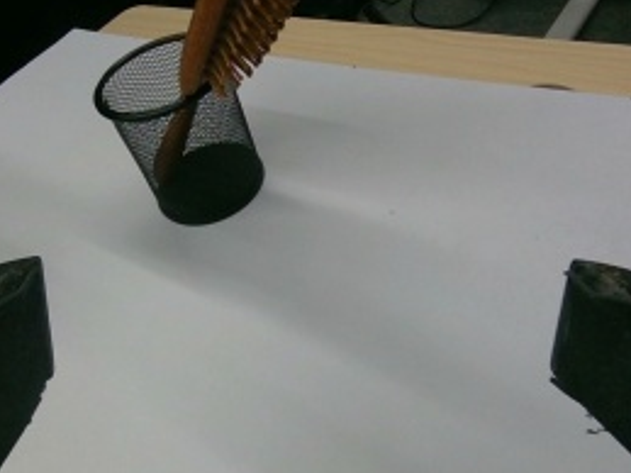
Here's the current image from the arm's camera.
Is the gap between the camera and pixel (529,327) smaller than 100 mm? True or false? False.
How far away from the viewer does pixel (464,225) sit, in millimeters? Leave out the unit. 323
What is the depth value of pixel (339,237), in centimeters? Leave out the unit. 33.4
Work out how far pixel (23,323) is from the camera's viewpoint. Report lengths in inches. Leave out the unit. 2.9
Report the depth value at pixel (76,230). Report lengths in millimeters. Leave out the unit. 388
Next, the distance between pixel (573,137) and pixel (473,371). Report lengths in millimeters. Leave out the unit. 175
